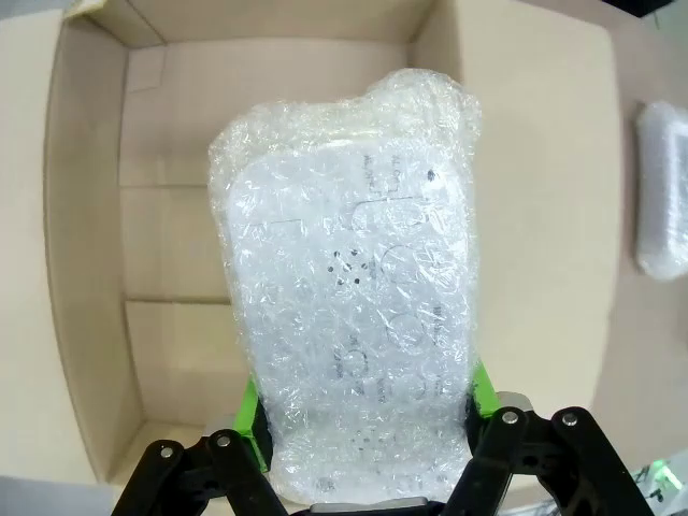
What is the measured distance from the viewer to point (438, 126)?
0.100 m

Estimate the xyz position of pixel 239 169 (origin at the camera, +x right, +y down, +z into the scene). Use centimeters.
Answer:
(-2.8, -2.5, 10.0)

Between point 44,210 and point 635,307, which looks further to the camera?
point 635,307

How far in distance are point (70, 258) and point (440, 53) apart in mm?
283

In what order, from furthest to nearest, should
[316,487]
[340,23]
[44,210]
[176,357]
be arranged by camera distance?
[176,357], [340,23], [44,210], [316,487]

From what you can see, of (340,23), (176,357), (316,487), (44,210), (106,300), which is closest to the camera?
(316,487)

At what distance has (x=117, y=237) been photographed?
0.293 m

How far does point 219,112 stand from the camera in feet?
0.938

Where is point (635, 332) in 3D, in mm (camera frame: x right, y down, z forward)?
(333, 81, 350)

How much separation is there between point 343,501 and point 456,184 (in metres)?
0.119

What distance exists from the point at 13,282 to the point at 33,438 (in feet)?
0.395

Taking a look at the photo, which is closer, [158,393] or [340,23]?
[340,23]

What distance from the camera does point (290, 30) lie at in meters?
0.266

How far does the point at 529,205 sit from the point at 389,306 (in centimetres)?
14.7

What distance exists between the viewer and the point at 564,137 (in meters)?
0.202

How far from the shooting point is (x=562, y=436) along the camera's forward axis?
0.085 metres

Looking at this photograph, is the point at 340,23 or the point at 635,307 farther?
the point at 635,307

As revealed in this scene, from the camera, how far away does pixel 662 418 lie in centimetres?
38.2

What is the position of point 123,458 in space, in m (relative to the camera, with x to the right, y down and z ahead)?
(-0.191, 0.171, 0.268)

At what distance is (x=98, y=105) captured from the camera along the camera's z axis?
9.43 inches

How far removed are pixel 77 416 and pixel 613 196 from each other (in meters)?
0.398

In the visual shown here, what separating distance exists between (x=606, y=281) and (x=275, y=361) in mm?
224

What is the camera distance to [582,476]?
2.88 inches
